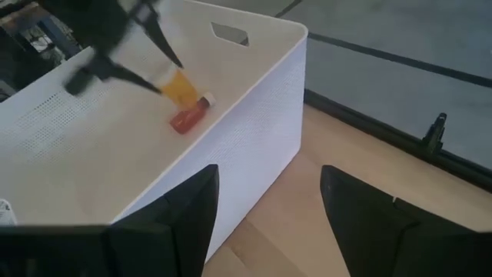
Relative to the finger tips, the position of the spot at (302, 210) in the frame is lower.
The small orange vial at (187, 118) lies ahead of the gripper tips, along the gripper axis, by 39.1 cm.
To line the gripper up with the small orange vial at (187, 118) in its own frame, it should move 13.0 cm to the left and 8.3 cm down.
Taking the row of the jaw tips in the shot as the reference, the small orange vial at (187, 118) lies above it.
